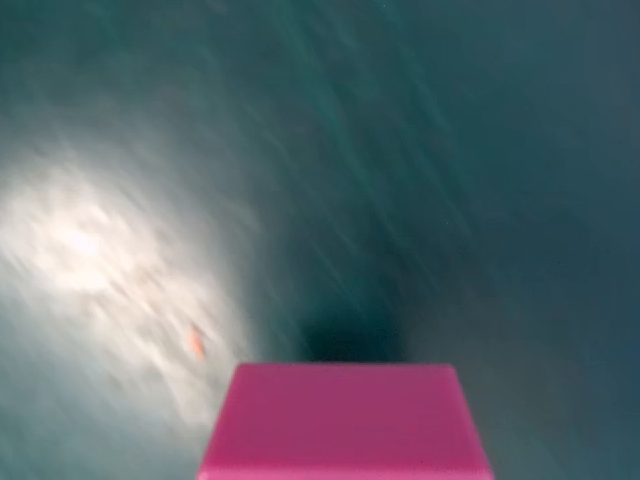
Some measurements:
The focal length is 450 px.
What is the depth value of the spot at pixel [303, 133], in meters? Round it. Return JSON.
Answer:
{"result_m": 0.09}
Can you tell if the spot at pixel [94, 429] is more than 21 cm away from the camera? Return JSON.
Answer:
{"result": false}
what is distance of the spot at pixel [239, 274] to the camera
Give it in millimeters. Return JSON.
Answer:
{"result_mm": 96}
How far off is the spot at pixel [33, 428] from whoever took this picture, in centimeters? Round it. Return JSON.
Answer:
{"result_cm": 10}
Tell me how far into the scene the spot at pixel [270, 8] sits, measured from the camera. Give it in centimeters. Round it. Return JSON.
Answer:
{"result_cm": 8}
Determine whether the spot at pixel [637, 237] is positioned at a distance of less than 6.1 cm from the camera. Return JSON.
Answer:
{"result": false}
